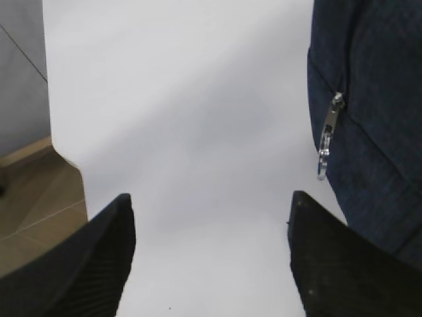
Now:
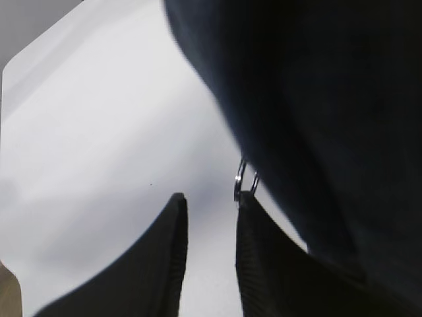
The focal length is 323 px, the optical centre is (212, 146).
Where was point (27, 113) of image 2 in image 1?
[74, 41]
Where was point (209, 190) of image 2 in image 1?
[259, 126]
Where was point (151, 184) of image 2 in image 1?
[206, 115]
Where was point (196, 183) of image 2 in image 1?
[248, 120]
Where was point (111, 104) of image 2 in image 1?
[165, 48]
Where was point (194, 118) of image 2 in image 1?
[247, 72]
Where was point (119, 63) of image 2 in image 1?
[173, 15]
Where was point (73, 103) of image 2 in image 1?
[125, 40]
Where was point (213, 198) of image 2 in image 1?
[262, 132]
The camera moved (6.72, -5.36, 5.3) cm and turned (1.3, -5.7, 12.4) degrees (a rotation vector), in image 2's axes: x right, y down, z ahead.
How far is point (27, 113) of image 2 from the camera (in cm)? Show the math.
Match in image 1: (74, 41)
Lens distortion: small
Without the rotation = (74, 41) rotated by (-1.3, 5.7, -12.4) degrees = (94, 80)
Disparity in x = 94 - 27 = 67 px
Pixels from centre = 94 - 212 = -118 px
Depth = (focal length × move right - pixels from centre × move ahead) / disparity = (323 × 6.72 - (-118) × 5.3) / 67 = (2170.56 - (-625.4)) / 67 = 2795.96 / 67 = 41.7 cm
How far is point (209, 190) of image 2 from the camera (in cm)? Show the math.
Match in image 1: (259, 126)
Lens distortion: small
Without the rotation = (259, 126) rotated by (-1.3, 5.7, -12.4) degrees = (287, 120)
Disparity in x = 287 - 209 = 78 px
Pixels from centre = 287 - 212 = 75 px
Depth = (focal length × move right - pixels from centre × move ahead) / disparity = (323 × 6.72 - 75 × 5.3) / 78 = (2170.56 - 397.5) / 78 = 1773.06 / 78 = 22.7 cm
